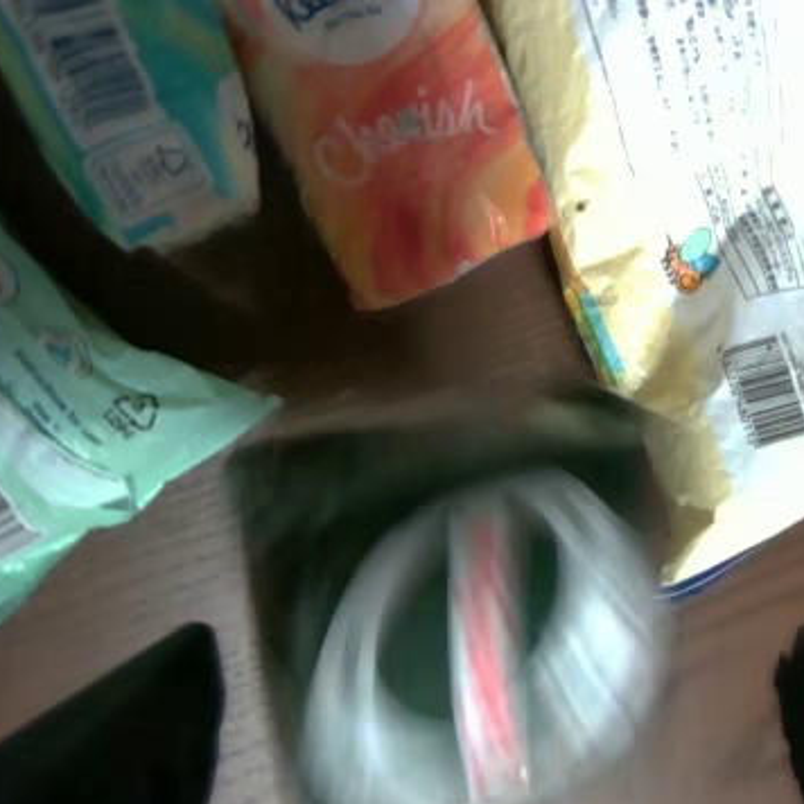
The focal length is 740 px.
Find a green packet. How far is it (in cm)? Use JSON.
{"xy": [16, 427], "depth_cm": 13.9}
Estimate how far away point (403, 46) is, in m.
0.155
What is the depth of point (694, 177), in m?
0.178
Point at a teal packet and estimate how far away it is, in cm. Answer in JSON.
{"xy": [116, 66], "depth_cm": 12.0}
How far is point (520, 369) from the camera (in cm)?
20.7
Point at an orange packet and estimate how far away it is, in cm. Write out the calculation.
Position in the image: (371, 71)
Endpoints: (291, 160), (506, 77)
Span in the image = sqrt((506 - 291)**2 + (160 - 77)**2) = 230 px
True span ~ 5.1 cm
Distance = focal length * true span / span in the image = 740 * 5.1 / 230 = 16.4 cm
